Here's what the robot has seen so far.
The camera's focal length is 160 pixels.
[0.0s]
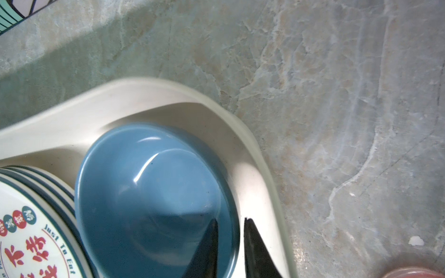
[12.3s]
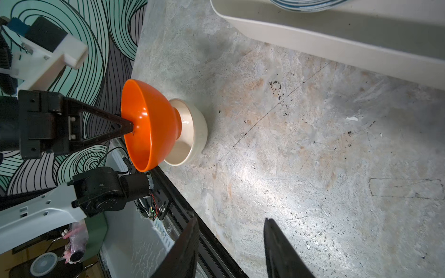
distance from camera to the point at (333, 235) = 199 mm
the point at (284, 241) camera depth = 74 mm
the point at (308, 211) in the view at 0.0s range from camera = 121 mm
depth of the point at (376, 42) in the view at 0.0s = 97 mm
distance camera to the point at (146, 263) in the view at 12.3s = 469 mm
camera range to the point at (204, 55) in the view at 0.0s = 127 mm
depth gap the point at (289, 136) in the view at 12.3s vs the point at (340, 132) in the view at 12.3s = 37 mm
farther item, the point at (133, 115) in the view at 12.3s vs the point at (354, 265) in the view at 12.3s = the point at (133, 115) in the view at 12.3s
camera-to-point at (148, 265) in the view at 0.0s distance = 122 mm
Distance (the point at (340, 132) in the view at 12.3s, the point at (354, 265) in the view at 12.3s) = 151 mm
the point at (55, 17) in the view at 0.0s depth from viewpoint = 161 mm
